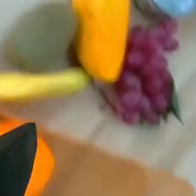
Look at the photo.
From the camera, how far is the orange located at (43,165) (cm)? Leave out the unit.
21.7

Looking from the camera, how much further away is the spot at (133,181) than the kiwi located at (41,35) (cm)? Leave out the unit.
9.8

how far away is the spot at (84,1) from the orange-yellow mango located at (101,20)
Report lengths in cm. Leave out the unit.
2.5

